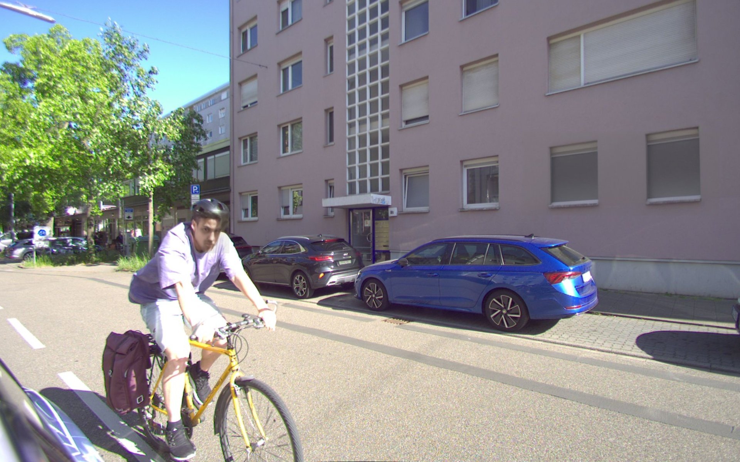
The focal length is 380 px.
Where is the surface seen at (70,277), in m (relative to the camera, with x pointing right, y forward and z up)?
(-12.16, 15.89, -1.91)

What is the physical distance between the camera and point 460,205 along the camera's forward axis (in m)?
11.3

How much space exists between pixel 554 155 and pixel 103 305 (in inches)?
449

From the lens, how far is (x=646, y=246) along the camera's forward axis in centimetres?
836

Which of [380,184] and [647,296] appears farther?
[380,184]

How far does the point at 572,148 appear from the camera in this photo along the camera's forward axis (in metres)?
9.49

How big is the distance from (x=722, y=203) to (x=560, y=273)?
4787 mm

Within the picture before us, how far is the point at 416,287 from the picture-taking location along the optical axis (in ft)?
23.2

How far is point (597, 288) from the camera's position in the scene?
20.3 feet

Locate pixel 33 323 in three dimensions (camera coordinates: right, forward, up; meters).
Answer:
(-5.83, 6.78, -1.62)

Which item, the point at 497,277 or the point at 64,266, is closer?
the point at 497,277

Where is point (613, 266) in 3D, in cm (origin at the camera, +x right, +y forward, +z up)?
(567, 873, -81)

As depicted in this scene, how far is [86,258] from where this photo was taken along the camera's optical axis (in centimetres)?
2182

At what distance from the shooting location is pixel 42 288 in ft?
39.6

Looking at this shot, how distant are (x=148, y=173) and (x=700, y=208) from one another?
20205mm

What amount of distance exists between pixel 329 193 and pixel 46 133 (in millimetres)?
18467

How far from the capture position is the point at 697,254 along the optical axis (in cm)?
778

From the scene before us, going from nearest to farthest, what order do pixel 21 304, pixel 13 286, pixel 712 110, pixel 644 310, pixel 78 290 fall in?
pixel 644 310 < pixel 712 110 < pixel 21 304 < pixel 78 290 < pixel 13 286

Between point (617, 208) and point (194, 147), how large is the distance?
1873 centimetres

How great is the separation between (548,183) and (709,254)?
343 cm

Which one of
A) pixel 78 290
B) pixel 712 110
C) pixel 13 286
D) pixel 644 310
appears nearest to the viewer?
pixel 644 310

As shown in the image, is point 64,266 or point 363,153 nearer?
point 363,153

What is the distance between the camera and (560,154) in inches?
382
